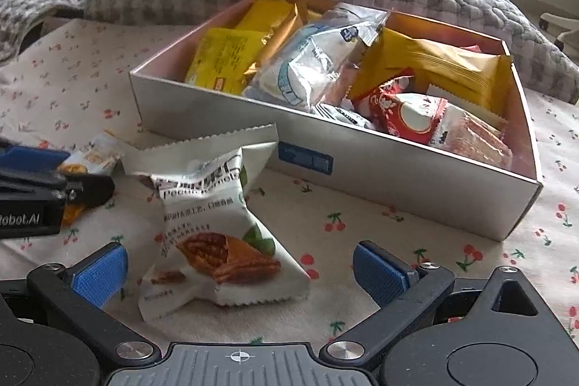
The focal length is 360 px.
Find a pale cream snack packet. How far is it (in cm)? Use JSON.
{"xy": [220, 255], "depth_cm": 14.2}
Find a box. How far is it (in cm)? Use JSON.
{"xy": [437, 185], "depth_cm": 16.1}
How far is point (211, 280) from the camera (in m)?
0.143
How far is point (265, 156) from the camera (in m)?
0.169
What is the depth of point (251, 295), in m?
0.147
